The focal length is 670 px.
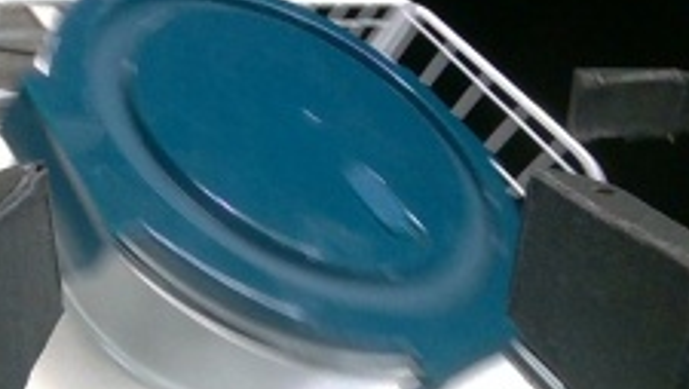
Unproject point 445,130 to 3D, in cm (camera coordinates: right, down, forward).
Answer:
(3.4, -2.2, 23.9)

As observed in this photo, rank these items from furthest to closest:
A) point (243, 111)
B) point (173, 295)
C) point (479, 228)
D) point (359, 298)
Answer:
point (479, 228) > point (243, 111) > point (359, 298) > point (173, 295)

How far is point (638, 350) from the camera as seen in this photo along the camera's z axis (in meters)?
0.088

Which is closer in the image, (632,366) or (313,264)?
(632,366)

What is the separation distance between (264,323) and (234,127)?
5.8 cm

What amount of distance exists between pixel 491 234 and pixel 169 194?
10.6 cm

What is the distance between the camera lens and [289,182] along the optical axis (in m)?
0.172

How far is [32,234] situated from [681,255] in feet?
0.276

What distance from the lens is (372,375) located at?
0.151 meters

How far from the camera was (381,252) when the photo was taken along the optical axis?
6.83 inches

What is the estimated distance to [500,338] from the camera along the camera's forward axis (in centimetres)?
17.9

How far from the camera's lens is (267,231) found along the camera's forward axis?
0.498 ft

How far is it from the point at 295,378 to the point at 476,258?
71 mm

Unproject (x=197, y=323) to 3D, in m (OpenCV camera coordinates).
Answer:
(-0.032, 0.028, 0.142)

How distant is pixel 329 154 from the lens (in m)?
0.193

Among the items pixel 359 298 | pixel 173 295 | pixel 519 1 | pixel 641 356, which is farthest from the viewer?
pixel 519 1

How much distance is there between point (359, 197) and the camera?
0.612 ft

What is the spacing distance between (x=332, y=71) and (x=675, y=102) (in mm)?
129

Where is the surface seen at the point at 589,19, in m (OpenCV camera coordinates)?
(0.437, -0.316, 1.303)

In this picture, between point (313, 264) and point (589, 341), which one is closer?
point (589, 341)

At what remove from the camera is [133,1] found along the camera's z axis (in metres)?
0.192

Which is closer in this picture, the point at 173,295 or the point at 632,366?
the point at 632,366

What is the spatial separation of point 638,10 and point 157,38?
123.8 centimetres
